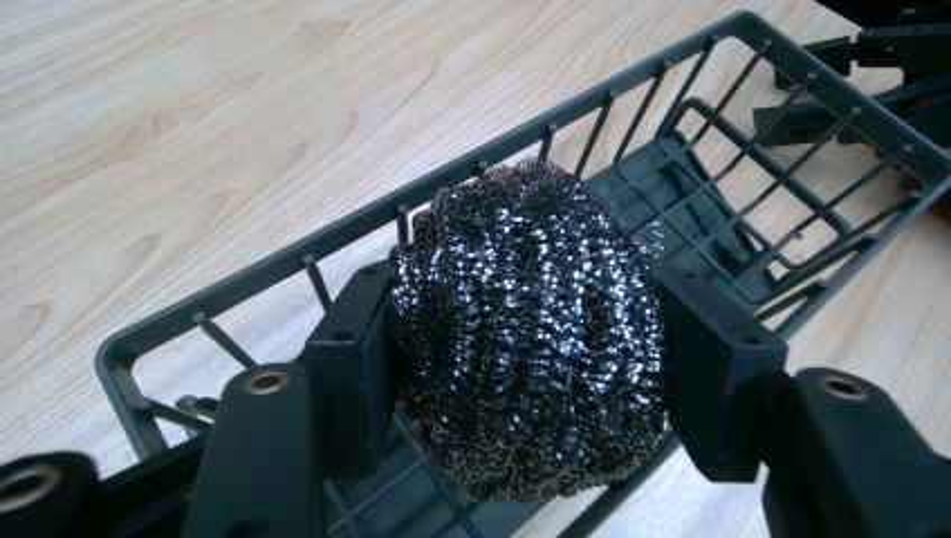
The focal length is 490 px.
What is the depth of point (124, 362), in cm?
10.4
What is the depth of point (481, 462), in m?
0.077
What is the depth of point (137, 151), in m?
0.243
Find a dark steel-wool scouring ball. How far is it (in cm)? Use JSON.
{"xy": [530, 330], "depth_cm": 7.3}
